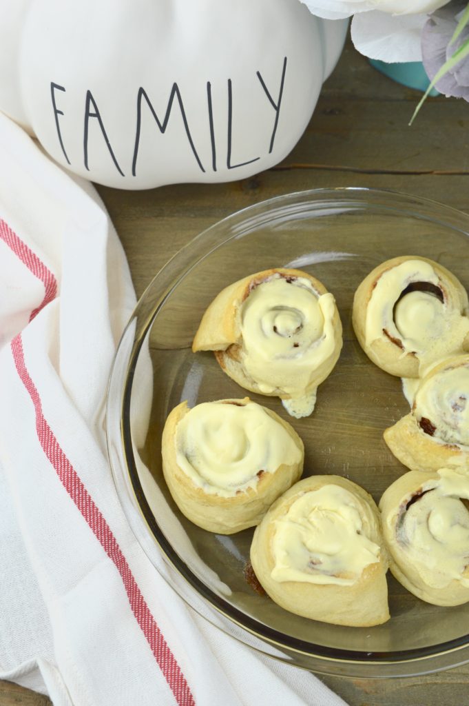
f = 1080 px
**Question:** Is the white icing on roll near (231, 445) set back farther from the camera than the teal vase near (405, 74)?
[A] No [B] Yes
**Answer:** [A]

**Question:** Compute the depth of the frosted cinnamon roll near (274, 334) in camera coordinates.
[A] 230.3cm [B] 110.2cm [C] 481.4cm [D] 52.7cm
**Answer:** [D]

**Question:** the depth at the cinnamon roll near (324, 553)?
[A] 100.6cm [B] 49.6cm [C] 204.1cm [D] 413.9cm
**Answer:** [B]

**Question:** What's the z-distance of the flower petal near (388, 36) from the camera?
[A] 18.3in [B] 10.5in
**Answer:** [A]

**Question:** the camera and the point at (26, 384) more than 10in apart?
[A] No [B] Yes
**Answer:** [B]

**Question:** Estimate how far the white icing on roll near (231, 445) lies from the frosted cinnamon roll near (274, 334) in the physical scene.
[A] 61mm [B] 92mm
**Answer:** [A]

